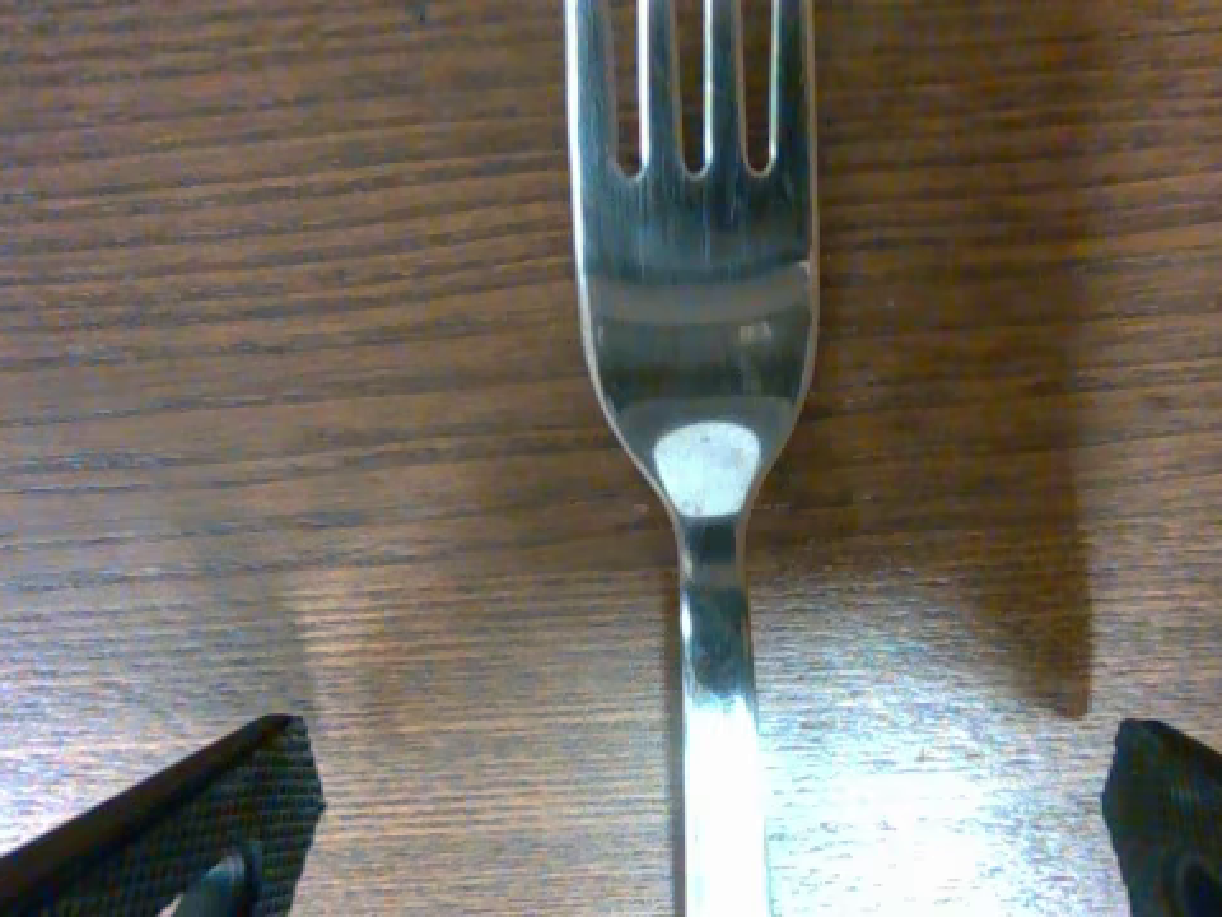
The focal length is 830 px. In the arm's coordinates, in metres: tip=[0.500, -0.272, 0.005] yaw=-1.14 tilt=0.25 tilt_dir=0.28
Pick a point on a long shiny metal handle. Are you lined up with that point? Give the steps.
Long shiny metal handle: pixel (724, 780)
Going straight down, the gripper lands at: (699, 729)
Error right in the image ≈ 0.002 m
Error up in the image ≈ -0.007 m
Image right, in the arm's axes = (cos(yaw), sin(yaw)) = (cos(-1.14), sin(-1.14)) = (0.418, -0.909)
Image up, in the arm's axes = (-sin(yaw), cos(yaw)) = (0.909, 0.418)
Move = error right * image right + error up * image up = 0.002 * (0.418, -0.909) + (-0.007) * (0.909, 0.418) = (-0.006, -0.005) m
Goal = tip + move = (0.500, -0.272) + (-0.006, -0.005) = (0.494, -0.277) m
Distance to move = sqrt((-0.006)^2 + (-0.005)^2) = 0.008 m
Lined up (within 0.02 m)? 0.008 < 0.02, so yes
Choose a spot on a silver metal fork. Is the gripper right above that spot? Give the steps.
Silver metal fork: pixel (696, 240)
Going straight down, the gripper lands at: (699, 729)
Error right in the image ≈ -0.001 m
Error up in the image ≈ 0.058 m
Image right, in the arm's axes = (cos(yaw), sin(yaw)) = (cos(-1.14), sin(-1.14)) = (0.418, -0.909)
Image up, in the arm's axes = (-sin(yaw), cos(yaw)) = (0.909, 0.418)
Move = error right * image right + error up * image up = -0.001 * (0.418, -0.909) + 0.058 * (0.909, 0.418) = (0.052, 0.025) m
Goal = tip + move = (0.500, -0.272) + (0.052, 0.025) = (0.552, -0.247) m
Distance to move = sqrt(0.052^2 + 0.025^2) = 0.058 m
Lined up (within 0.02 m)? 0.058 >= 0.02, so no
